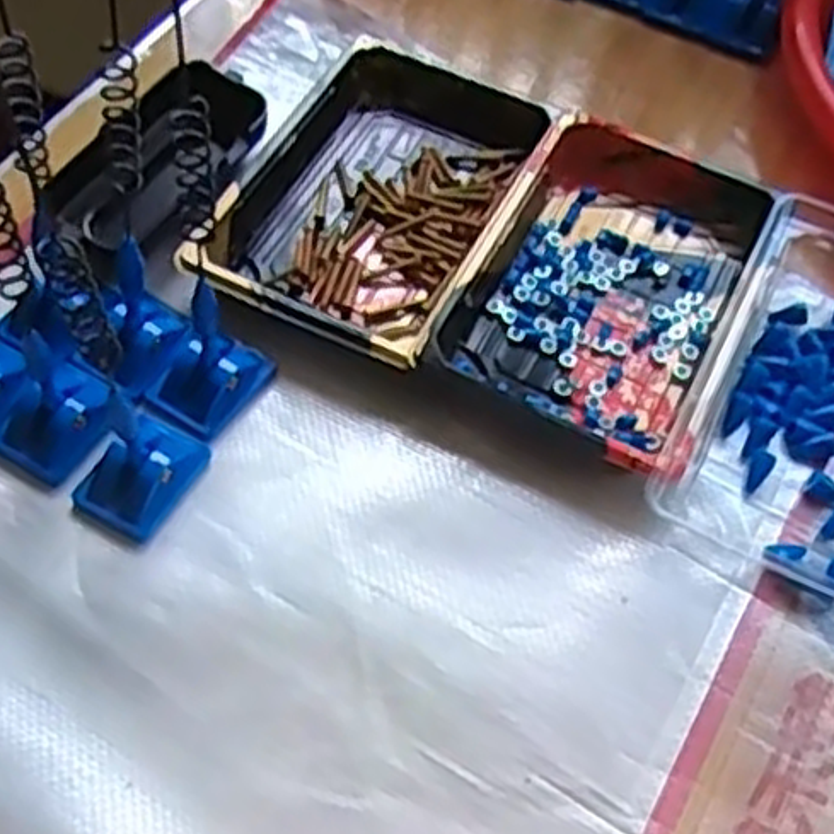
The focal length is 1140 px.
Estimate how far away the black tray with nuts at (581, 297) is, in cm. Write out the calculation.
Opposite edges: (666, 151), (553, 422)
Real size ~ 12.1 cm
Size in the image = sqrt((666 - 553)**2 + (422 - 151)**2) = 294 px
Depth = focal length * real size / size in the image = 1140 * 12.1 / 294 = 46.9 cm
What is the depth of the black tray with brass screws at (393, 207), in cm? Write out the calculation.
Opposite edges: (444, 68), (291, 324)
Real size ~ 12.9 cm
Size in the image = sqrt((444 - 291)**2 + (324 - 68)**2) = 298 px
Depth = focal length * real size / size in the image = 1140 * 12.9 / 298 = 49.3 cm
